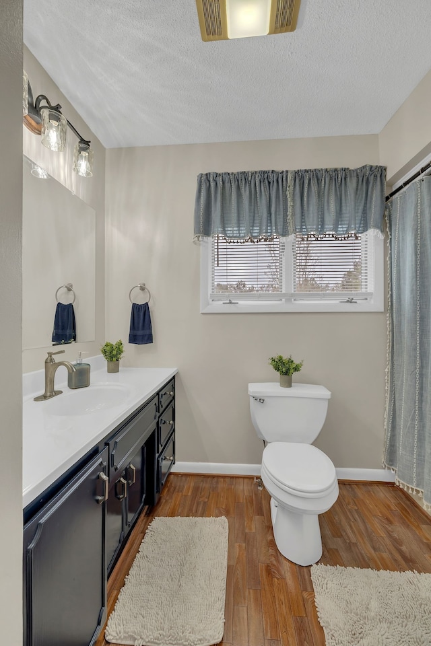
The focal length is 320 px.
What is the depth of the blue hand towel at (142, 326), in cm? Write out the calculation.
Opposite edges: (138, 303), (140, 344)
Actual size ≈ 31.0 cm
Size in pixels = √((140 − 138)² + (344 − 303)²) = 41 px
Depth = focal length × actual size ÷ size in pixels = 320 × 31.0 ÷ 41 = 242.0 cm
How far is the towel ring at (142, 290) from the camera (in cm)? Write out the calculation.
Opposite edges: (128, 294), (150, 294)
Actual size ≈ 17.3 cm
Size in pixels = 150 − 128 = 22 px
Depth = focal length × actual size ÷ size in pixels = 320 × 17.3 ÷ 22 = 251.6 cm
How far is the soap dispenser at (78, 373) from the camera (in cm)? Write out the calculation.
Opposite edges: (80, 351), (79, 388)
Actual size ≈ 20.5 cm
Size in pixels = √((80 − 79)² + (388 − 351)²) = 37 px
Depth = focal length × actual size ÷ size in pixels = 320 × 20.5 ÷ 37 = 177.3 cm
